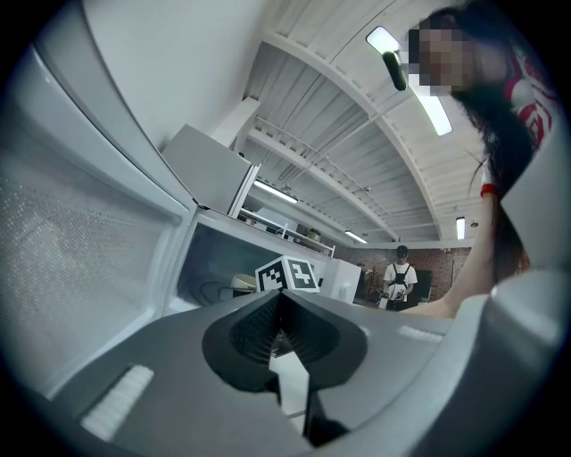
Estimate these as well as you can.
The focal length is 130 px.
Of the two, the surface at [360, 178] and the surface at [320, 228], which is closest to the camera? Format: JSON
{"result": "surface at [360, 178]"}
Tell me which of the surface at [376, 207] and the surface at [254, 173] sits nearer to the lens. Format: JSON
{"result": "surface at [254, 173]"}
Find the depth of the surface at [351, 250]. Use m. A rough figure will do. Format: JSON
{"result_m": 4.4}
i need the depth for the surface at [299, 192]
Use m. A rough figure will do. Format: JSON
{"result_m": 3.4}
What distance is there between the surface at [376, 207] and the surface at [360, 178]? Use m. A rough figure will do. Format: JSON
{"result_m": 1.1}
